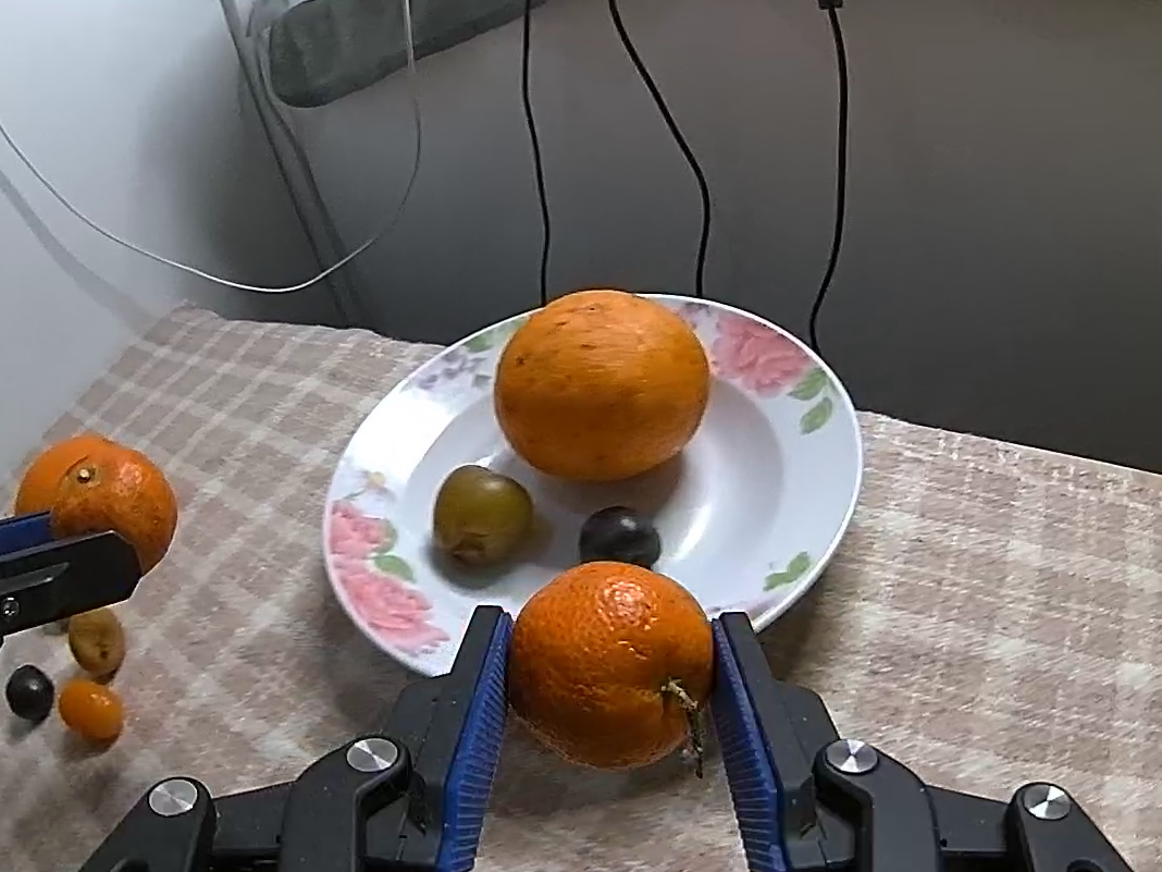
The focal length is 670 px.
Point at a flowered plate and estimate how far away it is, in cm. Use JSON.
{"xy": [752, 511], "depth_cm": 20.5}
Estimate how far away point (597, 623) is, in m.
0.103
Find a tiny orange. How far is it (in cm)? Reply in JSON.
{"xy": [94, 712], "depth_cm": 18.4}
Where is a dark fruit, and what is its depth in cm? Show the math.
Pixel: (613, 535)
Opposite edges: (580, 532), (659, 539)
Size in the image = √((659 - 580)² + (539 - 532)²) = 79 px
Physical size ≈ 2.4 cm
Depth = focal length × physical size / size in the image = 670 × 2.4 / 79 = 20.4 cm
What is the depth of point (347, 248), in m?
0.563
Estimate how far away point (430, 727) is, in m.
0.083
